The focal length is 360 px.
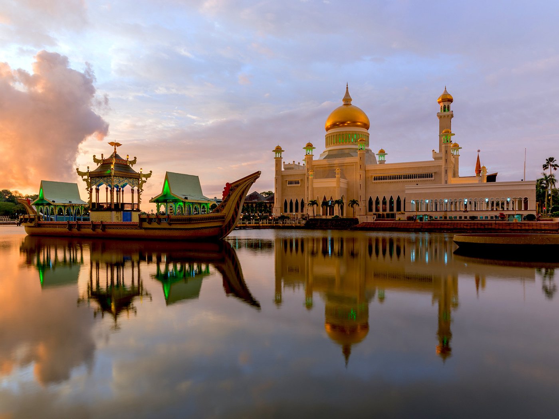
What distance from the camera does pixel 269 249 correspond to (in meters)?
20.4

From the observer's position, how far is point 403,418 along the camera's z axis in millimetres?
3525

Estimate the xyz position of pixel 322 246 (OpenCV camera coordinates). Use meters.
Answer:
(2.60, 2.22, 21.44)

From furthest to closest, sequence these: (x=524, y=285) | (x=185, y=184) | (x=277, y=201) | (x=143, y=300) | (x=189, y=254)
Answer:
(x=277, y=201) → (x=185, y=184) → (x=189, y=254) → (x=524, y=285) → (x=143, y=300)

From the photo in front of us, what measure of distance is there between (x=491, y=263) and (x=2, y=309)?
51.7 ft

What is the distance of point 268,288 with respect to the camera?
9.59 m

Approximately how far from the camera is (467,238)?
18.3m

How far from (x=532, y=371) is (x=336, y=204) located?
5180cm

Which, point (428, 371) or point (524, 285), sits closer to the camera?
point (428, 371)

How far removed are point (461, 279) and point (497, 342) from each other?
5602 millimetres

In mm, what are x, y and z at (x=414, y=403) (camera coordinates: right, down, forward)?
(1433, 2055, 3785)

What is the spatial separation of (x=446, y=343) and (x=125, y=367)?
4.64 metres

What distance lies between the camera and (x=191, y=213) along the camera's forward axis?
28500mm

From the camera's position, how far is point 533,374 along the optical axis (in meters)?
4.46

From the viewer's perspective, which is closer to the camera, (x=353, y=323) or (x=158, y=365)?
(x=158, y=365)

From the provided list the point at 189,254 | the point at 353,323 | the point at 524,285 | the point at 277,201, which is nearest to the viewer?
the point at 353,323

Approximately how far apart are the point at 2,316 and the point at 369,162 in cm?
5894

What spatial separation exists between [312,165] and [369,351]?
58253 millimetres

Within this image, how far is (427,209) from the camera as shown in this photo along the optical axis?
50031mm

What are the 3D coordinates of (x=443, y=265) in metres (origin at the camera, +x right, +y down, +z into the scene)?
(6.15, 2.13, 13.43)

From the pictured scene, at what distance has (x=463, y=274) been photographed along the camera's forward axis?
1156 cm

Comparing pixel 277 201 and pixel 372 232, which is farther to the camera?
pixel 277 201

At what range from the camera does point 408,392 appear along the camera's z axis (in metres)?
3.99
